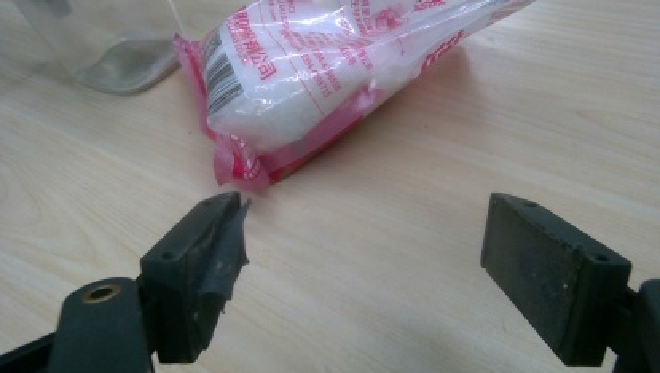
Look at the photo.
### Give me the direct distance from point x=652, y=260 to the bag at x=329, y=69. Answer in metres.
Roughly 0.159 metres

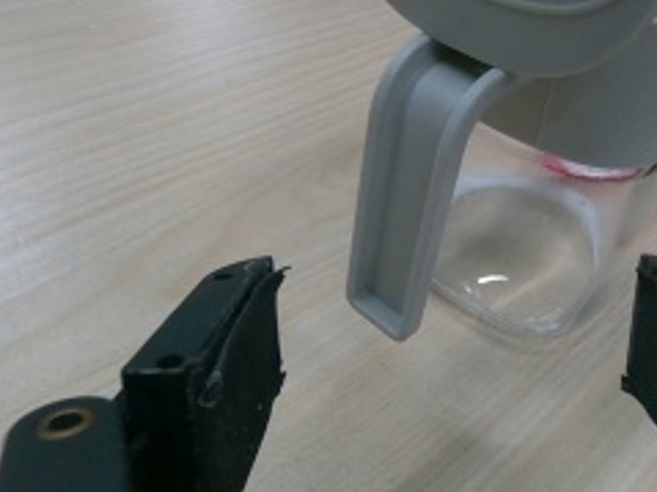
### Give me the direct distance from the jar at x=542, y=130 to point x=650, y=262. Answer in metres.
Roughly 0.051 metres

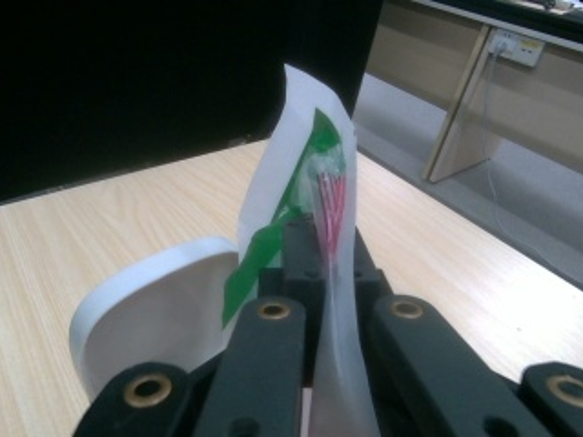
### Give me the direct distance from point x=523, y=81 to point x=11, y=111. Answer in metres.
Roughly 1.543 metres

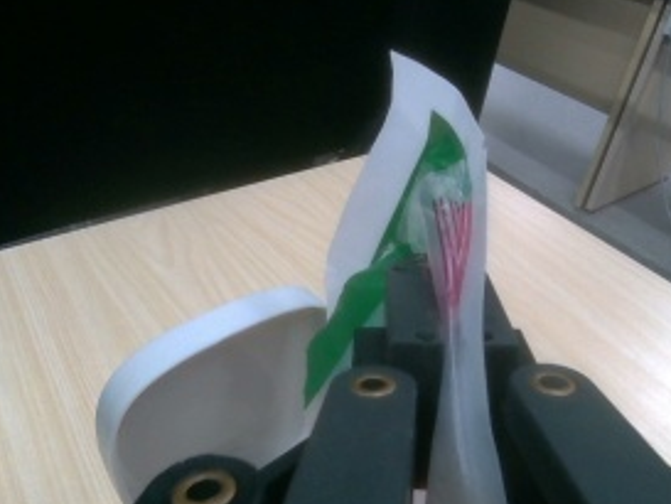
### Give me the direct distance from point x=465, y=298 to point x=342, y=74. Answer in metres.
Roughly 0.756 metres

